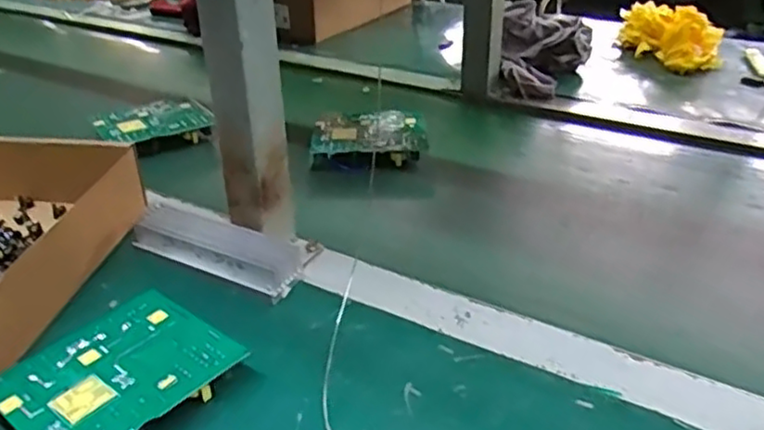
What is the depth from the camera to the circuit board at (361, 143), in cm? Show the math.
Edge pixels: (310, 142), (427, 138)
Physical span across the line of sight ≈ 13.6 cm
Span in pixels = √((427 − 310)² + (142 − 138)²) = 117 px
Focal length ≈ 680 px
Depth = focal length × physical span / span in pixels = 680 × 13.6 / 117 = 79.0 cm
